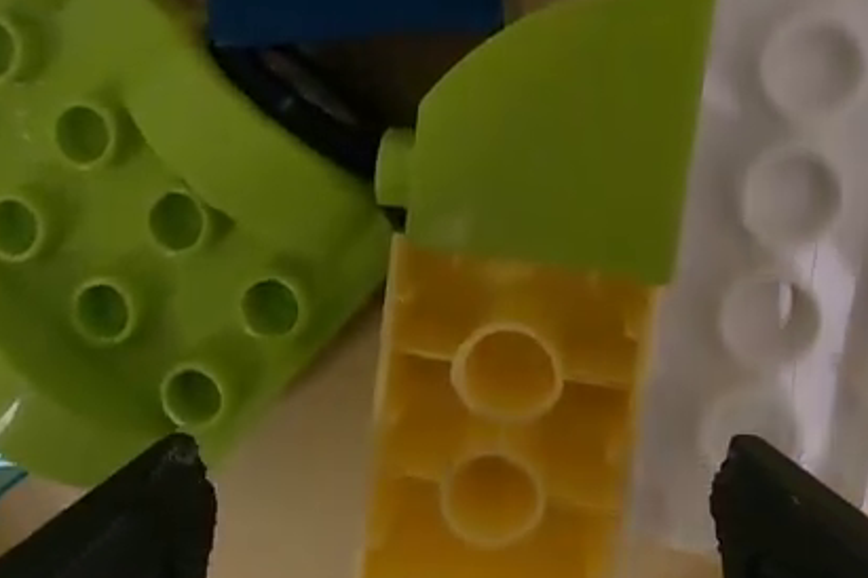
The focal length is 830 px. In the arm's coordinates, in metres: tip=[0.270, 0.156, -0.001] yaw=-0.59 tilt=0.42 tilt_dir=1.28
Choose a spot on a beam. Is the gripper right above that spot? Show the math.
Beam: at (797, 199)
Where the gripper would land: (486, 397)
Offset right in the picture ≈ 0.042 m
Offset up in the picture ≈ 0.031 m
Picture right, in the arm's axes = (cos(yaw), sin(yaw)) = (cos(-0.59), sin(-0.59)) = (0.831, -0.556)
Picture up, in the arm's axes = (-sin(yaw), cos(yaw)) = (0.556, 0.831)
Move = offset right × picture right + offset up × picture up = 0.042 × (0.831, -0.556) + 0.031 × (0.556, 0.831) = (0.052, 0.002) m
Target = tip + move = (0.270, 0.156) + (0.052, 0.002) = (0.322, 0.158) m
Length of the move = √(0.052² + 0.002²) = 0.052 m
Lined up (within 0.02 m)? 0.052 ≥ 0.02, so no
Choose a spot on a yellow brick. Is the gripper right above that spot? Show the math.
Yellow brick: at (491, 566)
Where the gripper would land: (486, 397)
Offset right in the picture ≈ 0.003 m
Offset up in the picture ≈ -0.011 m
Picture right, in the arm's axes = (cos(yaw), sin(yaw)) = (cos(-0.59), sin(-0.59)) = (0.831, -0.556)
Picture up, in the arm's axes = (-sin(yaw), cos(yaw)) = (0.556, 0.831)
Move = offset right × picture right + offset up × picture up = 0.003 × (0.831, -0.556) + (-0.011) × (0.556, 0.831) = (-0.004, -0.011) m
Target = tip + move = (0.270, 0.156) + (-0.004, -0.011) = (0.266, 0.145) m
Length of the move = √((-0.004)² + (-0.011)²) = 0.012 m
Lined up (within 0.02 m)? 0.012 < 0.02, so yes
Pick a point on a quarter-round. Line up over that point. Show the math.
Quarter-round: at (575, 121)
Where the gripper would land: (486, 397)
Offset right in the picture ≈ 0.013 m
Offset up in the picture ≈ 0.041 m
Picture right, in the arm's axes = (cos(yaw), sin(yaw)) = (cos(-0.59), sin(-0.59)) = (0.831, -0.556)
Picture up, in the arm's axes = (-sin(yaw), cos(yaw)) = (0.556, 0.831)
Move = offset right × picture right + offset up × picture up = 0.013 × (0.831, -0.556) + 0.041 × (0.556, 0.831) = (0.034, 0.027) m
Target = tip + move = (0.270, 0.156) + (0.034, 0.027) = (0.304, 0.183) m
Length of the move = √(0.034² + 0.027²) = 0.043 m
Lined up to begin with (within 0.02 m)? 0.043 ≥ 0.02, so no
